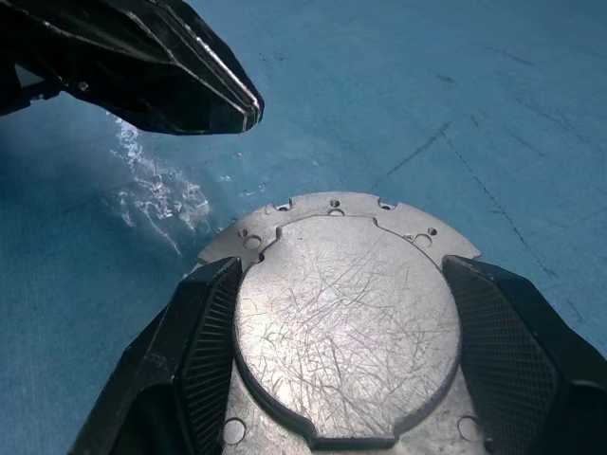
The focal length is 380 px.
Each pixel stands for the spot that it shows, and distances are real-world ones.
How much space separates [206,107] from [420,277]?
0.068 metres

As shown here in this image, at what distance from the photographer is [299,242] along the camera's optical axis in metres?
0.106

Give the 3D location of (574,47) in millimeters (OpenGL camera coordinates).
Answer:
(190, 126, -259)

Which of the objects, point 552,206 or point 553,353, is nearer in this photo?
point 553,353

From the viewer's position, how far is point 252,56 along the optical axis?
0.230 meters

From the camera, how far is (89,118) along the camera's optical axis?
0.621 feet

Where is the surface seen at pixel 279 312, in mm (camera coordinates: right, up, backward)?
(-5, -21, -92)

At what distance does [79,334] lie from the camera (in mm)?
123

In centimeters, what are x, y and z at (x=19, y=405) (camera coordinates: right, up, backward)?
(-8.3, -5.2, -10.9)

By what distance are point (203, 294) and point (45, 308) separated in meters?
0.084

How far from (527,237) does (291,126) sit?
0.120m

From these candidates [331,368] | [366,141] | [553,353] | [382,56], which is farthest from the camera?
[382,56]

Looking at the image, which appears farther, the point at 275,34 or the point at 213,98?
the point at 275,34

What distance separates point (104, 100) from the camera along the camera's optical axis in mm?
94

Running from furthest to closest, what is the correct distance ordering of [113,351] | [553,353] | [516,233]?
[516,233], [113,351], [553,353]

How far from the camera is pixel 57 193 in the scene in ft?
0.524

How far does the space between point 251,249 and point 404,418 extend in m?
0.057

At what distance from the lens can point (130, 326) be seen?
0.126 metres

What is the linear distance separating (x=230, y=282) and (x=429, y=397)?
0.052 m

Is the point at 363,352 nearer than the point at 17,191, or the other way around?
the point at 363,352

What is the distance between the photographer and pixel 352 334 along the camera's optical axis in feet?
0.287

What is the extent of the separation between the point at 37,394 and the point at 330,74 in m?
0.204

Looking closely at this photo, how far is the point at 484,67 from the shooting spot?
236 mm
